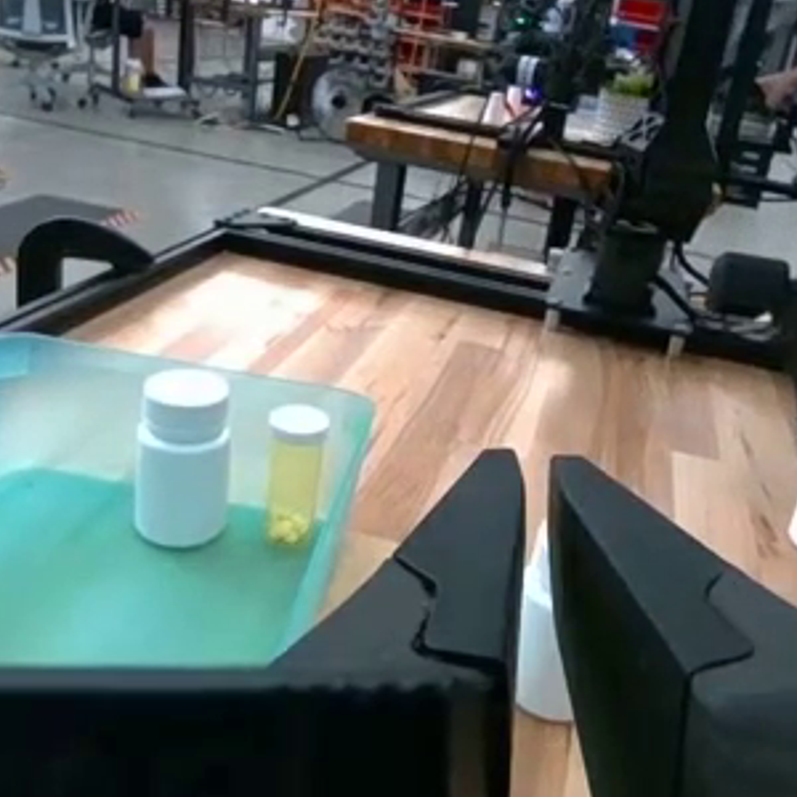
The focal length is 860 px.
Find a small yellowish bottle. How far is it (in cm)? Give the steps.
Position in the image: (301, 423)
Opposite edges: (295, 546), (299, 405)
Size in pixels = √((299 − 295)² + (546 − 405)²) = 141 px
Real size ≈ 6.7 cm
Distance = focal length × real size / size in pixels = 860 × 6.7 / 141 = 40.9 cm
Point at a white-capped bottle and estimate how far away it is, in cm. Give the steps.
Position in the image: (181, 437)
Opposite edges: (183, 370), (183, 545)
Size in pixels = 545 − 370 = 175 px
Real size ≈ 7.9 cm
Distance = focal length × real size / size in pixels = 860 × 7.9 / 175 = 38.8 cm
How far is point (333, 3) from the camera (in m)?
4.96
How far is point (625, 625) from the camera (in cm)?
7.9
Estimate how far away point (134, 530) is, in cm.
39.8
